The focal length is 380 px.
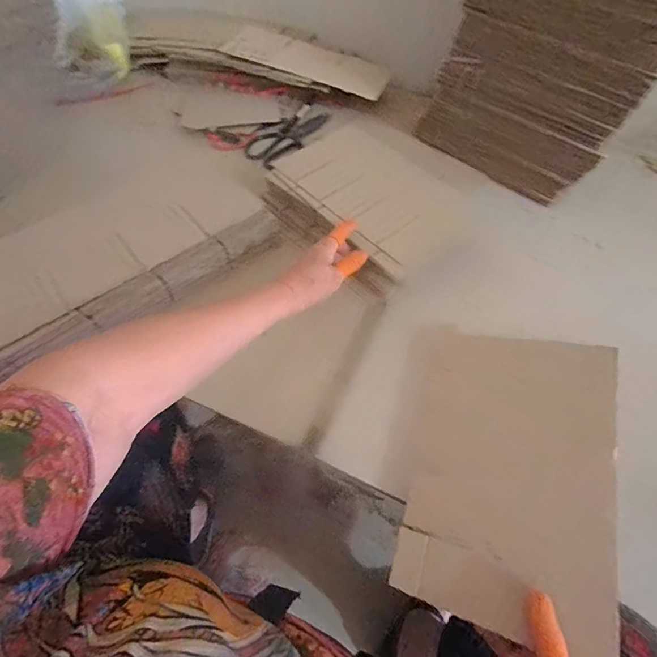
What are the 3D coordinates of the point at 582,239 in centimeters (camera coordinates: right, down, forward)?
(40.8, -14.3, 61.6)

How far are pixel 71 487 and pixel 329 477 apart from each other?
62.9cm

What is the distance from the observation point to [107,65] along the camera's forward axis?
2.408ft

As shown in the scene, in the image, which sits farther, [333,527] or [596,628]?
[333,527]

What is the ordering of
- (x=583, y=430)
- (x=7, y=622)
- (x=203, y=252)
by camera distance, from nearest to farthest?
(x=7, y=622)
(x=583, y=430)
(x=203, y=252)

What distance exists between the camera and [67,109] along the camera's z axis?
0.71 m

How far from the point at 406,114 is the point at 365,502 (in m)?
0.78

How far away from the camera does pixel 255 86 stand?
0.79 metres

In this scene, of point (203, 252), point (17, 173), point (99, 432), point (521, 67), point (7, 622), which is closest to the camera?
point (7, 622)

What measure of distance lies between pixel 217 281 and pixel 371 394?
27.1cm

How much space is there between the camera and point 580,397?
1.281 feet

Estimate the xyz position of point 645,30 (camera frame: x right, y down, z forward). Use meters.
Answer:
(0.381, -0.357, 0.460)

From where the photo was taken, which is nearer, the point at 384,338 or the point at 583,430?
the point at 583,430

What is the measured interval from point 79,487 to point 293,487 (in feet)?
2.02

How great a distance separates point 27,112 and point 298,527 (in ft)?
2.93

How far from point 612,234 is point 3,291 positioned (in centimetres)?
86.8

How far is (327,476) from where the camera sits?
0.80 metres

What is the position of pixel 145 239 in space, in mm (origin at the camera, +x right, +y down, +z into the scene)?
(-289, -140, 608)

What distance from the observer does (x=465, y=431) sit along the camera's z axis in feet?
1.49

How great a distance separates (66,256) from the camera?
46.9 cm

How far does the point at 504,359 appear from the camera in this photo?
454 millimetres

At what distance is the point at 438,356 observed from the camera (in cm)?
49.1

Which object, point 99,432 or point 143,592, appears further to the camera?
point 99,432
